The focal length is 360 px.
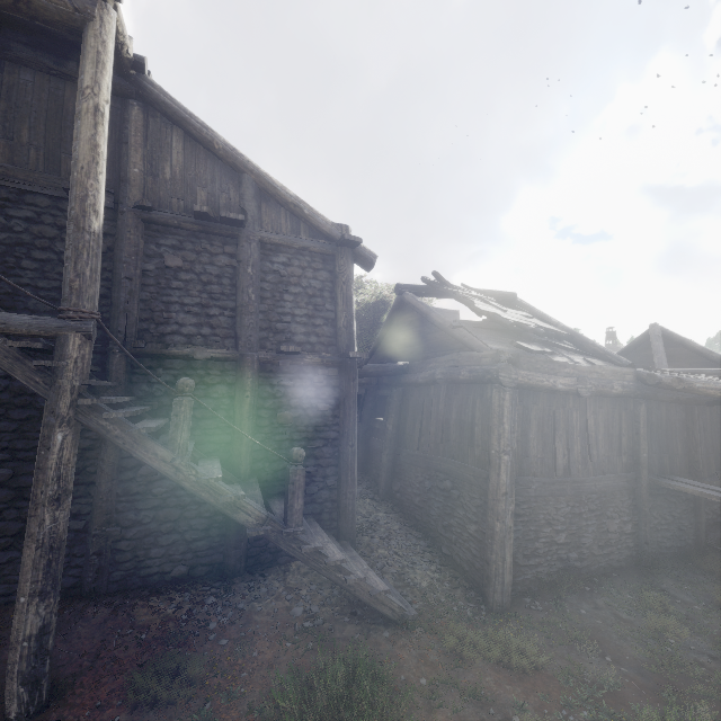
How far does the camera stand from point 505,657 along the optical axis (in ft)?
19.5

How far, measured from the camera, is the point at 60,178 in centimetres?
706

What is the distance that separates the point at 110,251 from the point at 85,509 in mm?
5067

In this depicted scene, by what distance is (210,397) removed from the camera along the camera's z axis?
7.82m

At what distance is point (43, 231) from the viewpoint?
6.92 m

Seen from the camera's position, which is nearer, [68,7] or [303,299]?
[68,7]

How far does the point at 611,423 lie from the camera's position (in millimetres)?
9719

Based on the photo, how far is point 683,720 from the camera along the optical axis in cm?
468

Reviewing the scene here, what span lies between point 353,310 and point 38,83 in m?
7.70

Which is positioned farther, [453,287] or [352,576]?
[453,287]

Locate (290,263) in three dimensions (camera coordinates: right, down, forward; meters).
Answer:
(-1.73, -2.39, 8.86)

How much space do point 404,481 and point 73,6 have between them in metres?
12.4

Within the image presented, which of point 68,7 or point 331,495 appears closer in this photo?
point 68,7

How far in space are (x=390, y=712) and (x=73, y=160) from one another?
363 inches

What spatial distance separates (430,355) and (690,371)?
353 inches

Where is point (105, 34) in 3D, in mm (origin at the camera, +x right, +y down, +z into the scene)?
(-4045, -5170, 5715)

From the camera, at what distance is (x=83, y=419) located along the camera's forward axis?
5.14 metres

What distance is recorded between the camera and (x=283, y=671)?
5609mm

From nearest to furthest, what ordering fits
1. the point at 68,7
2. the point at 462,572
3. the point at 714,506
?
the point at 68,7, the point at 462,572, the point at 714,506

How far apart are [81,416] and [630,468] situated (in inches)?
492

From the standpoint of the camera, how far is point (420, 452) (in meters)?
10.8

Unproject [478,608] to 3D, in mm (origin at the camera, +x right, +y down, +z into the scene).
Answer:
(2401, 5066, 7352)

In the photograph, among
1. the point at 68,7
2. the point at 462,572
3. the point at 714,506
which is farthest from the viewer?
the point at 714,506
